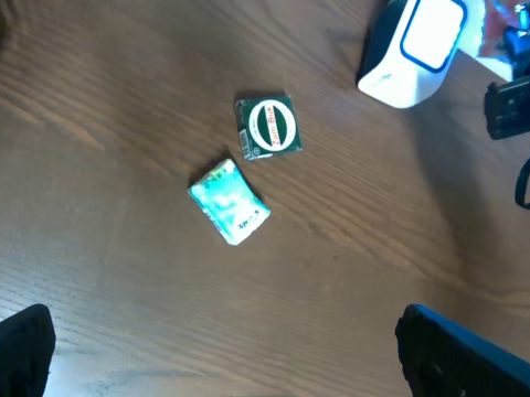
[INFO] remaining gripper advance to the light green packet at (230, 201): 253 millimeters
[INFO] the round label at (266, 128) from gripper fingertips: 319 millimeters
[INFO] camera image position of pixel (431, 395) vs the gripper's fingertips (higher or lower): lower
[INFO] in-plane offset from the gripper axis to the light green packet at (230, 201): right by 8 millimeters and down by 88 millimeters
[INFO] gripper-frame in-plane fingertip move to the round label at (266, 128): right by 48 millimeters and down by 30 millimeters
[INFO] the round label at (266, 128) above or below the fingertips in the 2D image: above
